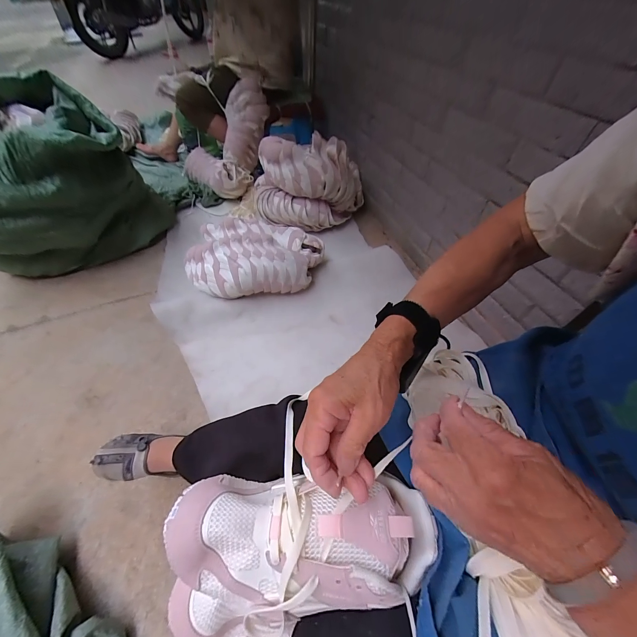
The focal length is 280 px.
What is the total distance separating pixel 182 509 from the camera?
0.818ft

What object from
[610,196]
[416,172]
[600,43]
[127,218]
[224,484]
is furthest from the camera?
[127,218]

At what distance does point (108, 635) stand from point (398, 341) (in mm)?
678

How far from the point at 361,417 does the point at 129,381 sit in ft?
2.541

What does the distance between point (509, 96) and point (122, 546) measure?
119.6 cm

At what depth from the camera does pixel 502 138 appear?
62.6 centimetres

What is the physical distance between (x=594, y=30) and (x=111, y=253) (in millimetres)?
1397

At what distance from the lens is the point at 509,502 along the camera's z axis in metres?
0.169

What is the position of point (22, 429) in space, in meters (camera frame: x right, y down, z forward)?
(-0.741, 0.280, 0.714)

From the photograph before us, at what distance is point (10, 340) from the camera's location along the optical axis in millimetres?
885

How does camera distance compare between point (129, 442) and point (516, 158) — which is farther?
point (516, 158)

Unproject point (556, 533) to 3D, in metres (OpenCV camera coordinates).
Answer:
(0.135, 0.123, 0.162)

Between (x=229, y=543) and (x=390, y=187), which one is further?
(x=390, y=187)

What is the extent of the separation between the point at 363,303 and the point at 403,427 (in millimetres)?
661

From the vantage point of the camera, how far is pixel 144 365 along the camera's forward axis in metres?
0.798

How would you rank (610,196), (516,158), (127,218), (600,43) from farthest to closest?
1. (127,218)
2. (516,158)
3. (600,43)
4. (610,196)

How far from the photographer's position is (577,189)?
0.232 meters

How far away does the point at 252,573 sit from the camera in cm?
23.7

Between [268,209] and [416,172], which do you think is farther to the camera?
[268,209]

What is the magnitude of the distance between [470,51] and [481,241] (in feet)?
2.335

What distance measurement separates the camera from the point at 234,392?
2.423 feet

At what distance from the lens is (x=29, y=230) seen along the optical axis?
868mm

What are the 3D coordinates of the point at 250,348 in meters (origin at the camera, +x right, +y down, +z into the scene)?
(-0.196, 0.087, 0.827)
